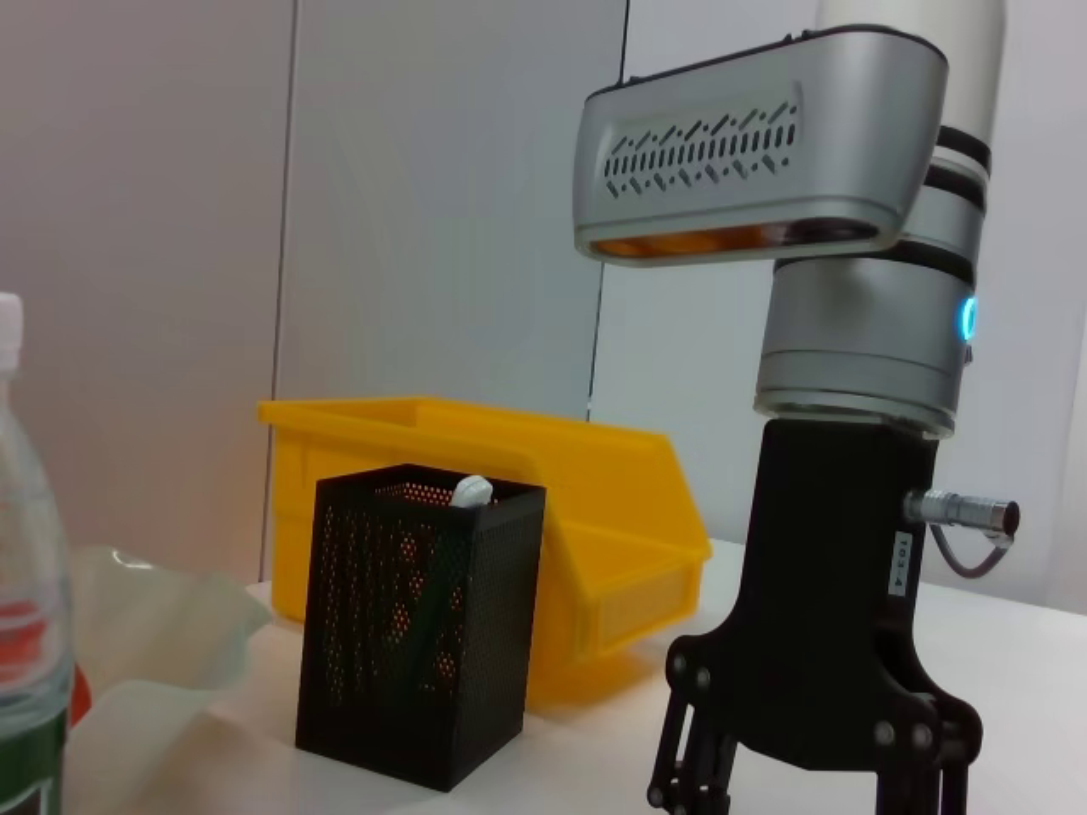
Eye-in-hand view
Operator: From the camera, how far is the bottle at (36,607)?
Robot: 23.8cm
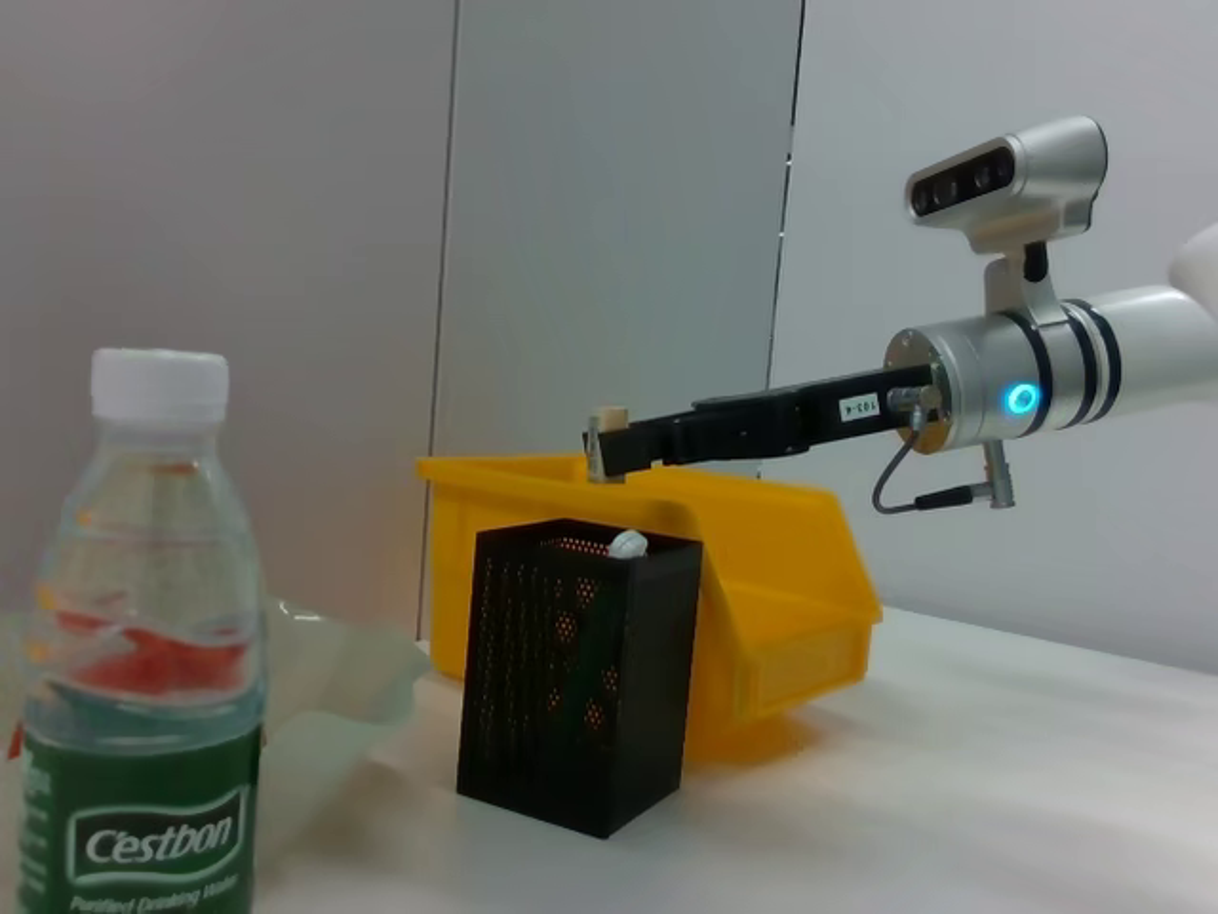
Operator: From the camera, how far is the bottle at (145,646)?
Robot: 28.6cm
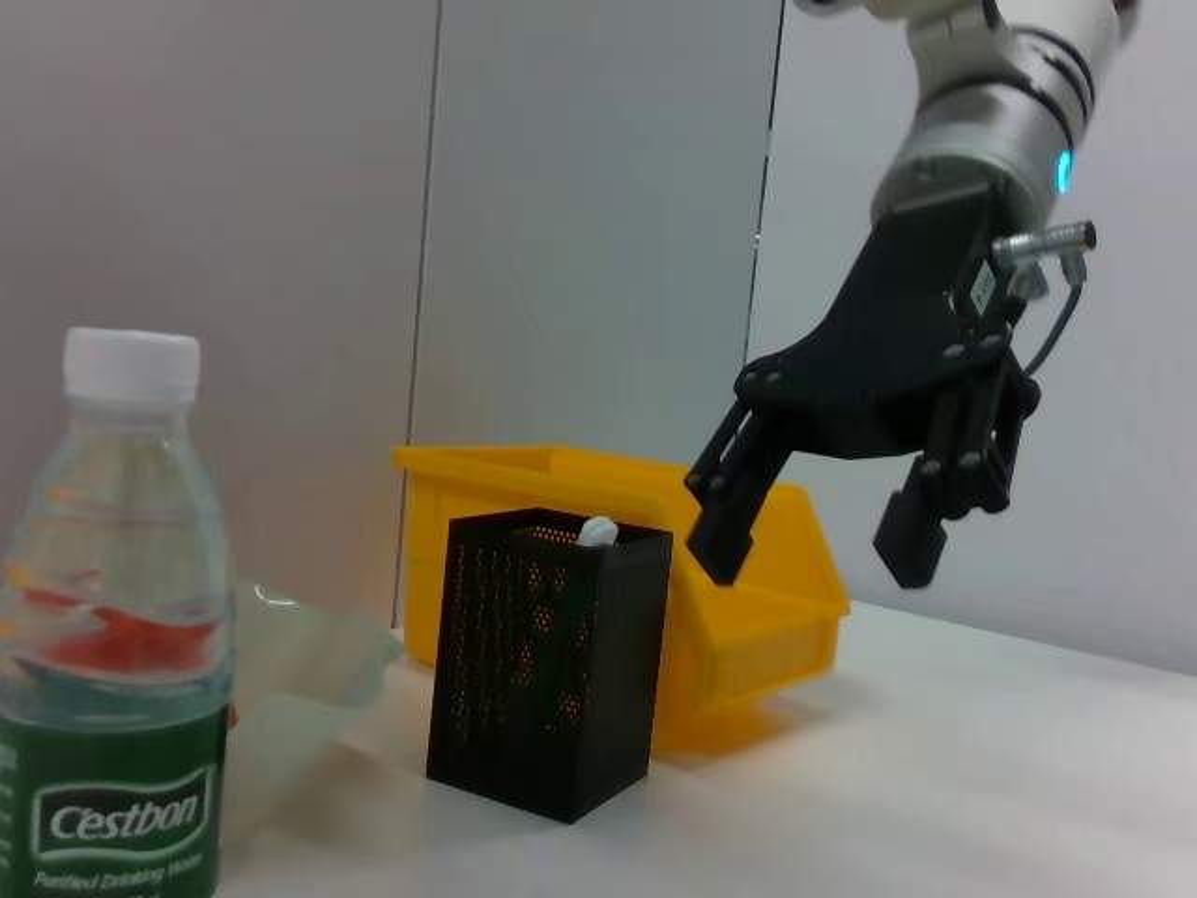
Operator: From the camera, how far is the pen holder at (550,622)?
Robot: 45.0cm
